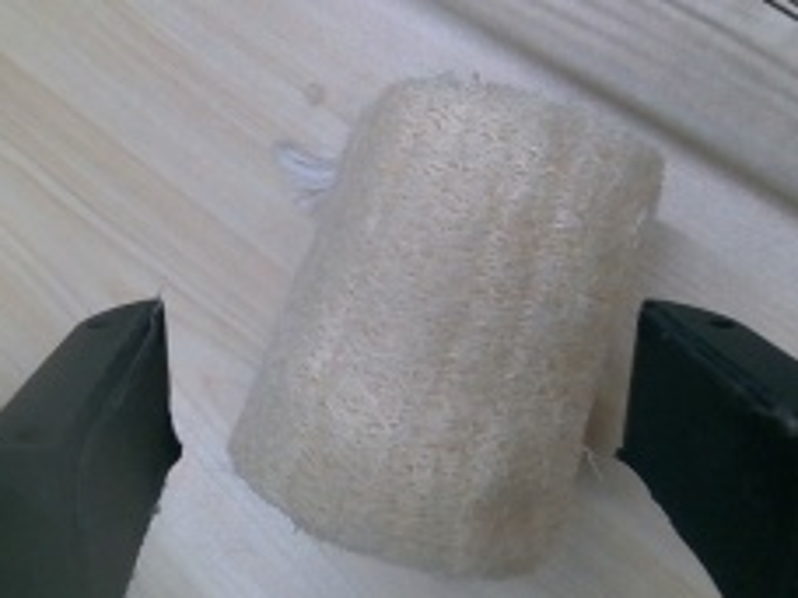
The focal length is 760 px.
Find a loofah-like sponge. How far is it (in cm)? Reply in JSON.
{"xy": [407, 442], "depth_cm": 12.1}
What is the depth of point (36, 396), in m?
0.08
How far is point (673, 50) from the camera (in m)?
0.16
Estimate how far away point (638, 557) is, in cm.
16.3
